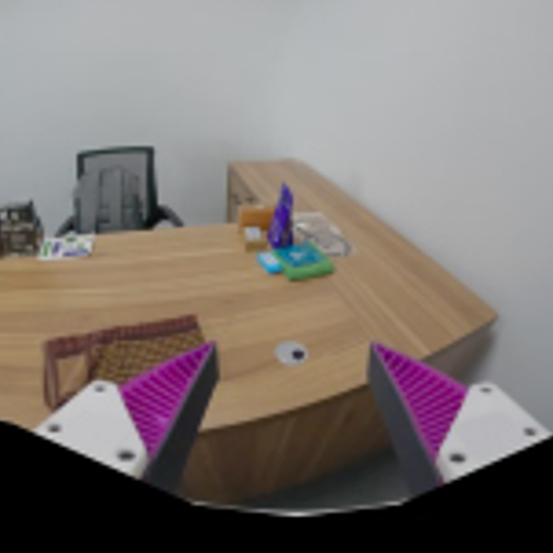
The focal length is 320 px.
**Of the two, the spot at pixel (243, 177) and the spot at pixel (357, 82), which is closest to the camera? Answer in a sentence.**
Weighing the spot at pixel (243, 177) against the spot at pixel (357, 82) for camera distance, the nearer is the spot at pixel (357, 82).

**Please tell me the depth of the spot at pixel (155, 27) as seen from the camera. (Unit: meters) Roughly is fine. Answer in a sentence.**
Judging by eye, the spot at pixel (155, 27) is 1.4 meters from the camera.

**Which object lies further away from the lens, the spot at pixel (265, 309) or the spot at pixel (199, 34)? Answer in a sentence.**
When the spot at pixel (265, 309) and the spot at pixel (199, 34) are compared by camera distance, the farther is the spot at pixel (199, 34).

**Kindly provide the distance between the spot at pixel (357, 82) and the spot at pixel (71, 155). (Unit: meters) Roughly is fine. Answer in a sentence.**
As the crow flies, the spot at pixel (357, 82) to the spot at pixel (71, 155) is 1.7 meters.

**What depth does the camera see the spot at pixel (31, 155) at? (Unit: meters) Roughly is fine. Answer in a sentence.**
The image puts the spot at pixel (31, 155) at a depth of 1.5 meters.

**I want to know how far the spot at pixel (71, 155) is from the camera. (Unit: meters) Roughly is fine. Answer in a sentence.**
The estimated depth of the spot at pixel (71, 155) from the camera is 1.6 meters.

